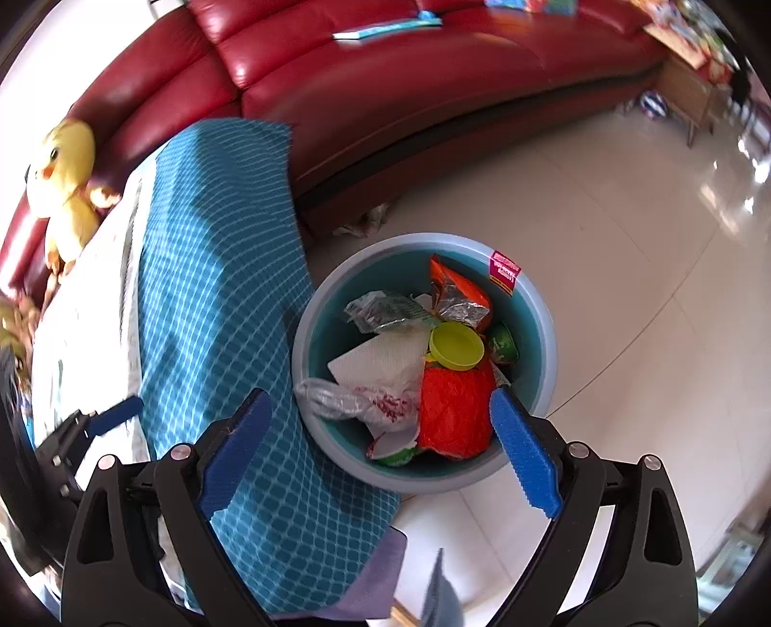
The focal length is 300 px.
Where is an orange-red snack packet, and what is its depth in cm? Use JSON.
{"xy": [458, 299], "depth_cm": 27.1}
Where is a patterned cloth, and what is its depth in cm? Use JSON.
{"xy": [223, 273], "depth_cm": 23.6}
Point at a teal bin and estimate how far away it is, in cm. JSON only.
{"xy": [394, 264], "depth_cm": 30.3}
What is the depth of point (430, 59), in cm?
46.3
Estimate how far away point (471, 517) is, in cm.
51.1
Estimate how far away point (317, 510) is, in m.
0.19
